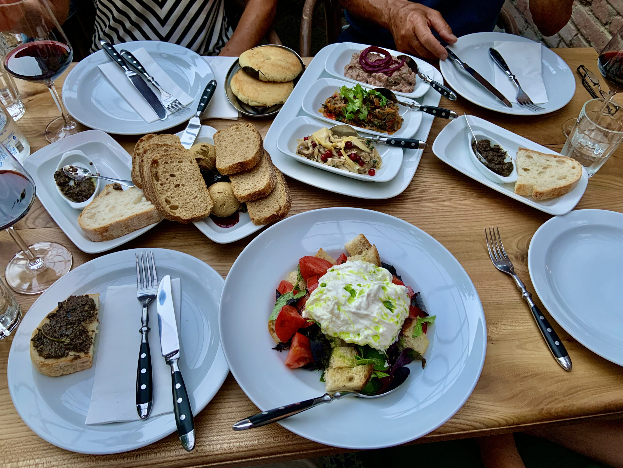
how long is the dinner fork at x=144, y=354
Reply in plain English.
The real-world length of the dinner fork at x=144, y=354 comes to approximately 184 mm.
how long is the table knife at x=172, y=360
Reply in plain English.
The real-world length of the table knife at x=172, y=360 comes to approximately 194 mm.
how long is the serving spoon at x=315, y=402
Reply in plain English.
The real-world length of the serving spoon at x=315, y=402 comes to approximately 186 mm.
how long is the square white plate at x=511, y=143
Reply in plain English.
The real-world length of the square white plate at x=511, y=143 comes to approximately 247 mm.
